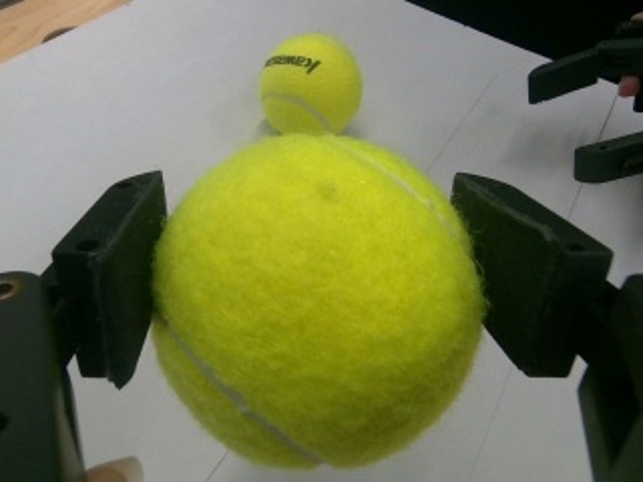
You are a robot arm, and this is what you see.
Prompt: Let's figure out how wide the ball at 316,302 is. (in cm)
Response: 6.8 cm

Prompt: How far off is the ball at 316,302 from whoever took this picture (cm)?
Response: 7.6 cm

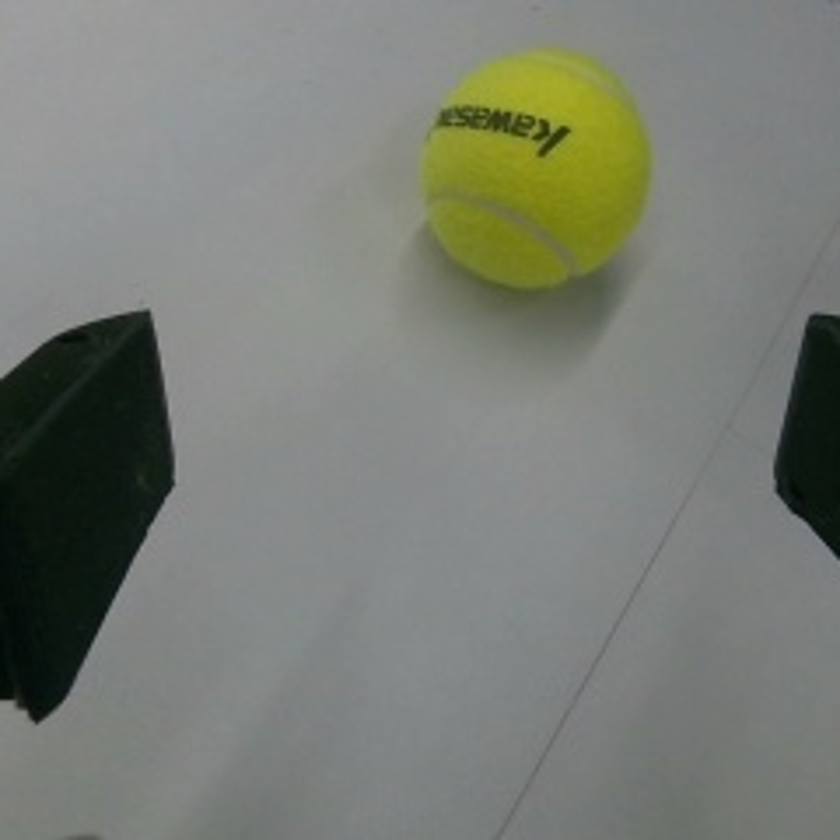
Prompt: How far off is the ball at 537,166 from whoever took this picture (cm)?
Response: 19.5 cm

